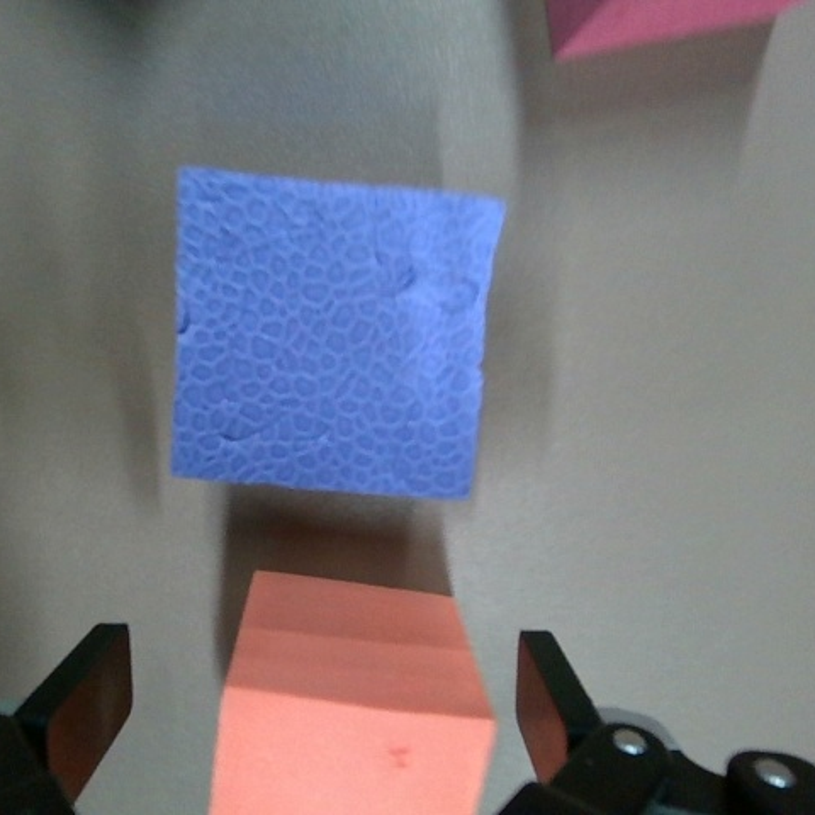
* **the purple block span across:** 5.9cm
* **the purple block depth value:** 12.6cm
